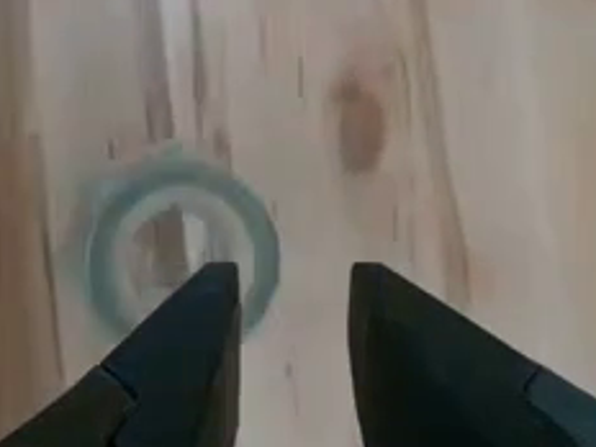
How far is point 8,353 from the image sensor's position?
0.27 metres

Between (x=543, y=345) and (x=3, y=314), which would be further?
(x=543, y=345)

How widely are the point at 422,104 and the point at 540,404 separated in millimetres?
236

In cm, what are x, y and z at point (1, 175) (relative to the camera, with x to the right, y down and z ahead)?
(-9.9, -1.6, 26.8)

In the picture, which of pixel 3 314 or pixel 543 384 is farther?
pixel 3 314

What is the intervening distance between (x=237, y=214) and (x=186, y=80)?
49 mm

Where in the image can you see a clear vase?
(175, 242)

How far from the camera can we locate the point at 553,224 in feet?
1.02

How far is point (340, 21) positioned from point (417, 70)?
3.3 centimetres

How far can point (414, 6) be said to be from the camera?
11.70 inches

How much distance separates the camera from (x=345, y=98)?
29.2 cm

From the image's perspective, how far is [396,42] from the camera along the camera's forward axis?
0.30 metres

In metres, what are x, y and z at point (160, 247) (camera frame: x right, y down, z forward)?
(-0.047, 0.008, 0.280)

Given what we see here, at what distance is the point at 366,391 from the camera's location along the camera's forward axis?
97mm

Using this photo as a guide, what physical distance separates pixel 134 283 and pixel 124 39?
3.25 inches

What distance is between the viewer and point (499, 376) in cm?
7.6

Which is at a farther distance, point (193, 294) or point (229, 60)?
point (229, 60)

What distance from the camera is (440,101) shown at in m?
0.30
